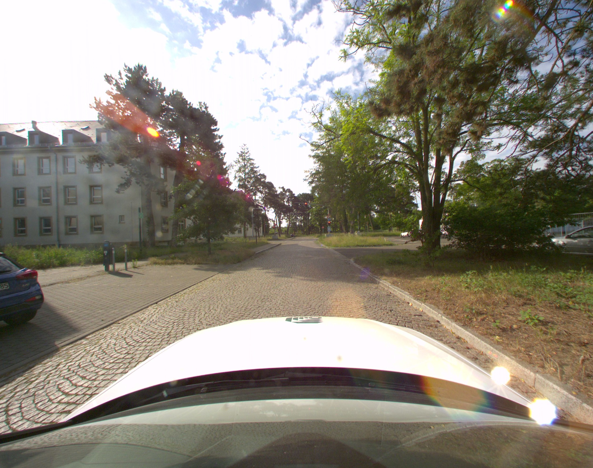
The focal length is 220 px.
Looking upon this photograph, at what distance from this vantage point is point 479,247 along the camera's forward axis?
8.95 m

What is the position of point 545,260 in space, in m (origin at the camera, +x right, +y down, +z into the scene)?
(8.50, 0.95, 7.71)

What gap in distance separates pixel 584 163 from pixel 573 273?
11.6ft

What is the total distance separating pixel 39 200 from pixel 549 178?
42.5 metres

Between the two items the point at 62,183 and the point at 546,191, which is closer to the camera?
the point at 546,191

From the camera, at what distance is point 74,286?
24.6ft

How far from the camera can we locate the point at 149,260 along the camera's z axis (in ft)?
48.7

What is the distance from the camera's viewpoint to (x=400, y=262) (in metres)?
8.42

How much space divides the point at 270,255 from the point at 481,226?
39.2 feet

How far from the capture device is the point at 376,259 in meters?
9.64

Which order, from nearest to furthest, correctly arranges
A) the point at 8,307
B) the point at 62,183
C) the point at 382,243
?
the point at 8,307 → the point at 382,243 → the point at 62,183

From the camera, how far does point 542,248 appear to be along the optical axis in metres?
8.93

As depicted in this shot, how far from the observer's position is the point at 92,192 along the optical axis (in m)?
26.0

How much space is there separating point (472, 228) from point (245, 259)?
38.6ft

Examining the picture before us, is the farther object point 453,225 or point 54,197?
point 54,197

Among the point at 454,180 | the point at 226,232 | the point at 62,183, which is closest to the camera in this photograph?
the point at 454,180

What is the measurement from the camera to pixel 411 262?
349 inches

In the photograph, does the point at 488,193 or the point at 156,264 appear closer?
the point at 488,193

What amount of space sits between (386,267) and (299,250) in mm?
11672

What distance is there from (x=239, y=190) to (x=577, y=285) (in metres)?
62.2

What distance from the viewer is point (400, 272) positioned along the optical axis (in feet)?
23.2

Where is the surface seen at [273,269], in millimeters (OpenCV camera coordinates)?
(-1154, 1562, 9416)

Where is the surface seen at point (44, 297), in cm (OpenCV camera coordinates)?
(-506, 127, 438)
